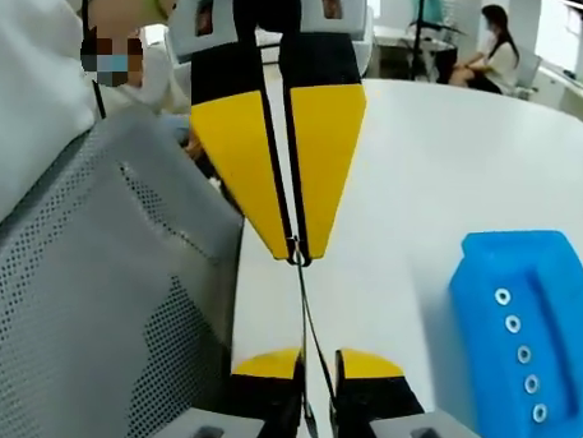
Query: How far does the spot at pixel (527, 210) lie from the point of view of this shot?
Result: about 9.4 inches
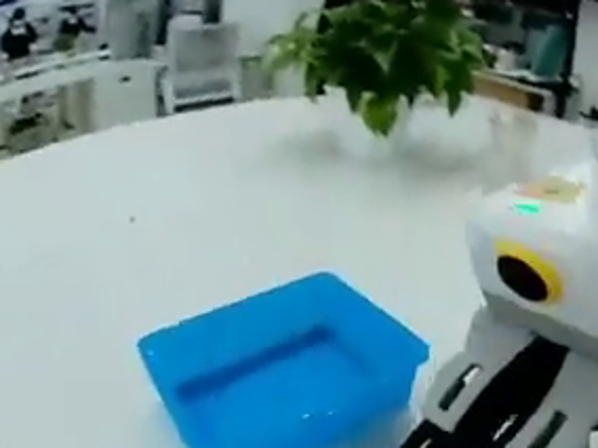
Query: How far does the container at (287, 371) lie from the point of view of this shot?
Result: about 12.9 inches
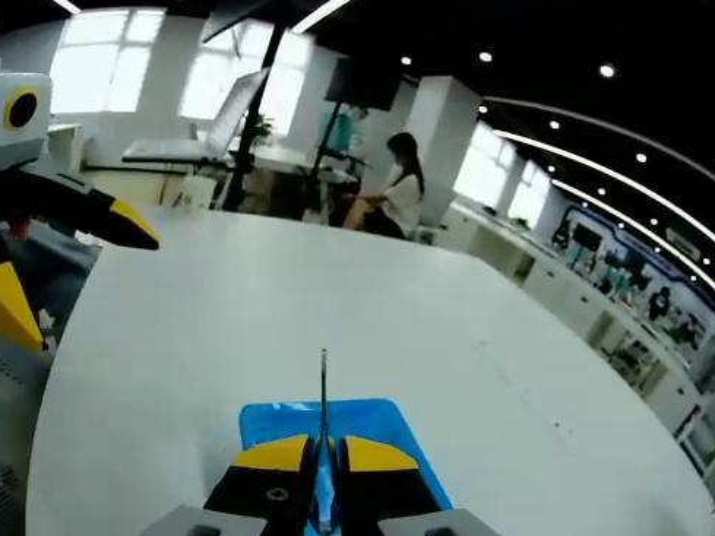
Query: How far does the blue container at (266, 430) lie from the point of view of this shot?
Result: about 7.3 inches
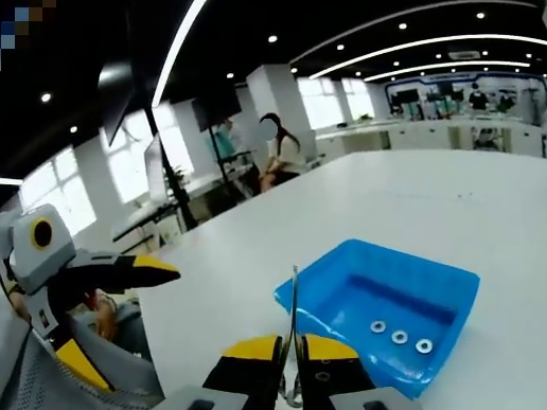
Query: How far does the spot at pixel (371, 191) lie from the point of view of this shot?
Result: about 21.3 inches
